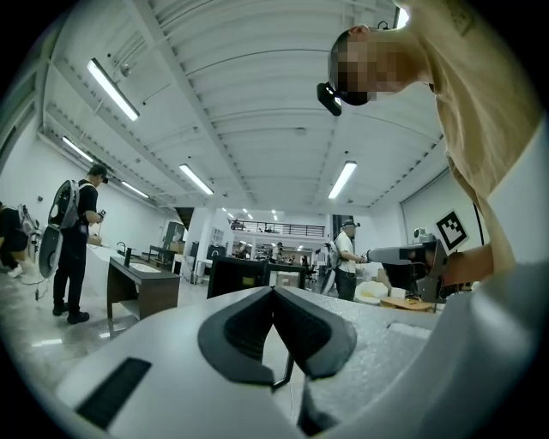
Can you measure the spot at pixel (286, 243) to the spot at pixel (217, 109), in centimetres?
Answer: Close to 452.8 centimetres.
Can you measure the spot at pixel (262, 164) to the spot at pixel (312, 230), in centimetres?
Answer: Close to 335.0 centimetres.
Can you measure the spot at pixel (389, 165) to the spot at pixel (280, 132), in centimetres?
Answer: Close to 230.0 centimetres.
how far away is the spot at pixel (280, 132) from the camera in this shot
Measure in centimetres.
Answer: I'd say 184.4 centimetres.
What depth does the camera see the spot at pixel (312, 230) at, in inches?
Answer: Close to 195.6 inches.
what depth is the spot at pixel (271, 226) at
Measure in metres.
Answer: Depth: 5.070 metres.
